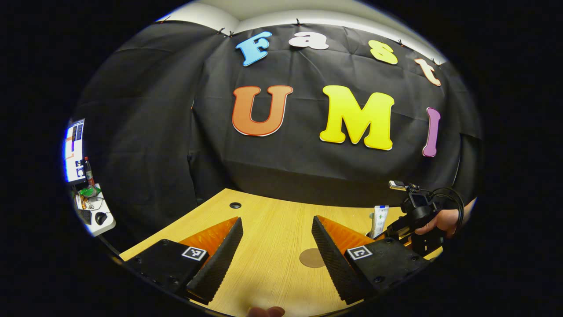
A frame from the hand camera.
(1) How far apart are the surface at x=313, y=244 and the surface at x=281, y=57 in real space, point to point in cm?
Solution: 87.9cm
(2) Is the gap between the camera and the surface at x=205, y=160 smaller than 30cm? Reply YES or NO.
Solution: NO
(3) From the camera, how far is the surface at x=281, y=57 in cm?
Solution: 50.5cm
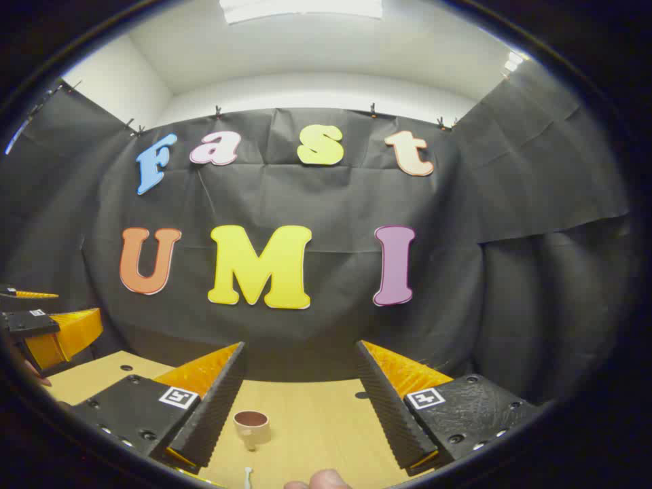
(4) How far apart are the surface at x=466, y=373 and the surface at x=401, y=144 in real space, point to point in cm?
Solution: 119.4cm
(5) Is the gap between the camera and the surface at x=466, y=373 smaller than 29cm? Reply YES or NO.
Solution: NO
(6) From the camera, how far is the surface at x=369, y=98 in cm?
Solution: 107.6cm
